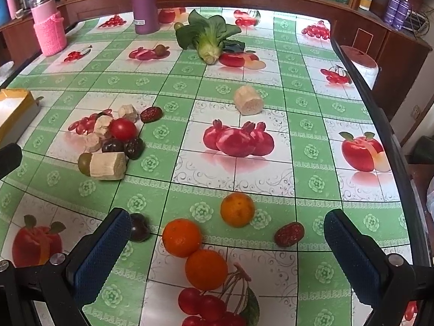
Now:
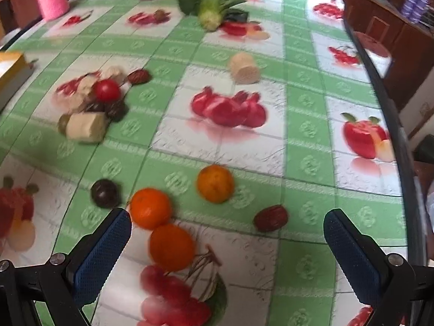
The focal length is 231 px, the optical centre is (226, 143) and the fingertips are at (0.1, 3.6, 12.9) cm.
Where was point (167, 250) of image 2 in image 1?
[201, 272]
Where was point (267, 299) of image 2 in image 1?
[294, 304]
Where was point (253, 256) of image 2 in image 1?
[277, 269]
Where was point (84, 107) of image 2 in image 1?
[101, 146]
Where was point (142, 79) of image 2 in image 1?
[155, 116]
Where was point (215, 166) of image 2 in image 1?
[237, 194]
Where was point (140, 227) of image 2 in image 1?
[174, 255]
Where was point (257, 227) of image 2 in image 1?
[278, 243]
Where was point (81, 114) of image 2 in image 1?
[101, 153]
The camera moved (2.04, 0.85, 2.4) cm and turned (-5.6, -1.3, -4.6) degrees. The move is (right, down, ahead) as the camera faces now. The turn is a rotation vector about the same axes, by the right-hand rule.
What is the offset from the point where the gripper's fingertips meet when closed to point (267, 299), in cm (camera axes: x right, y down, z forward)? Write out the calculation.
In image 1: (294, 304)
Lens distortion: too large to triangulate
Depth ≈ 15.0 cm
Right of the camera ≈ 3.3 cm
Down from the camera ≈ 12.3 cm
Offset = (right, down, depth) − fingertips = (3.3, 12.3, 15.0) − (0.1, 3.6, 12.9) = (3.2, 8.7, 2.1) cm
Between the fingers? no
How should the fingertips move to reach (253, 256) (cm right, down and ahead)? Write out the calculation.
In image 1: (277, 269)
Lens distortion: too large to triangulate
Depth ≈ 17.1 cm
Right of the camera ≈ 2.2 cm
Down from the camera ≈ 9.2 cm
Offset = (right, down, depth) − fingertips = (2.2, 9.2, 17.1) − (0.1, 3.6, 12.9) = (2.1, 5.6, 4.2) cm
Between the fingers? no
